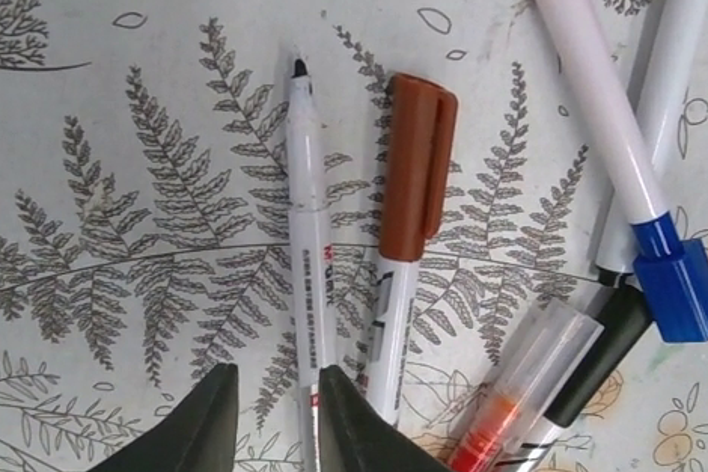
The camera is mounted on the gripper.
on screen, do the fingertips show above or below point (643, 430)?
Above.
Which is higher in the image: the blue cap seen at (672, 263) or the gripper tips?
The blue cap seen at (672, 263).
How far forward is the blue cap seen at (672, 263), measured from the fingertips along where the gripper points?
2.2 centimeters.
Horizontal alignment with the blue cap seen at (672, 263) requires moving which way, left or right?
Right.
